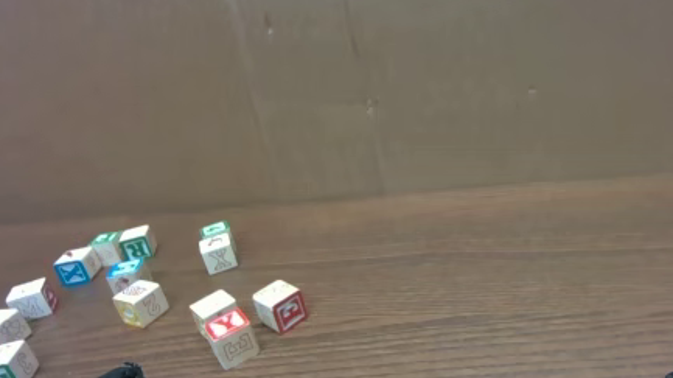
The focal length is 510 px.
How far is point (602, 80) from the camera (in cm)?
55.2
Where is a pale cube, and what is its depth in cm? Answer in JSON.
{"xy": [3, 369], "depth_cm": 39.6}
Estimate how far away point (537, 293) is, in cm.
41.6
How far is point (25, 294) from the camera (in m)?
0.493
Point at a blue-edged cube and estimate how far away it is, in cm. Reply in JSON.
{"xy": [76, 266], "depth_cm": 55.2}
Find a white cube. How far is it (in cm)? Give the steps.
Position in the image: (142, 304)
Opposite edges: (121, 318), (160, 290)
Size in pixels = sqrt((160 - 121)^2 + (318 - 290)^2) = 48 px
True size ≈ 4.3 cm
Depth = focal length * true size / size in pixels = 510 * 4.3 / 48 = 45.7 cm
